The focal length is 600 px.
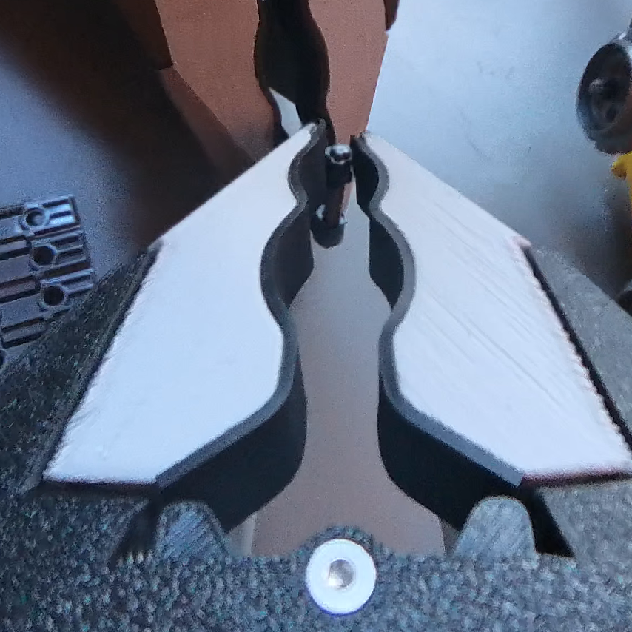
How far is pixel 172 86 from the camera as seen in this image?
0.137 metres

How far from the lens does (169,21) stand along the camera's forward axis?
0.128 metres

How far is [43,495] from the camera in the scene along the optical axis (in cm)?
6.8

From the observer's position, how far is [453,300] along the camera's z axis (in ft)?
0.285

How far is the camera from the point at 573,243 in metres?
0.213

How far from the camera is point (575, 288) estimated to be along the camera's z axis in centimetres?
8.8

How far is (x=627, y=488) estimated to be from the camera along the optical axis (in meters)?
0.067
